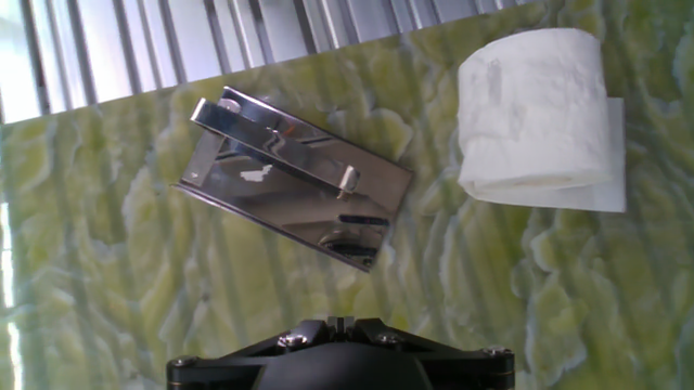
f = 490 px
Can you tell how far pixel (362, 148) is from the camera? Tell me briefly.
The depth of pixel (362, 148) is 16.9 in.
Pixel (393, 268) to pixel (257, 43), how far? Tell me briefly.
The segment joining pixel (393, 268) and pixel (257, 43) has a length of 9.3 in.
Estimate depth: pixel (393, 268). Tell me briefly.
The camera is separated from pixel (393, 268) by 16.5 in.
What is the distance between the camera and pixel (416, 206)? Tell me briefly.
Pixel (416, 206) appears at a camera distance of 16.9 in.
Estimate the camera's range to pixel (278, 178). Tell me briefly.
Along the camera's viewing axis, pixel (278, 178) is 16.6 in out.
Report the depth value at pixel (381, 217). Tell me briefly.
The estimated depth of pixel (381, 217) from the camera is 16.7 in.
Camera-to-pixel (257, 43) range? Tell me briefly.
The camera sees pixel (257, 43) at a depth of 17.7 in.
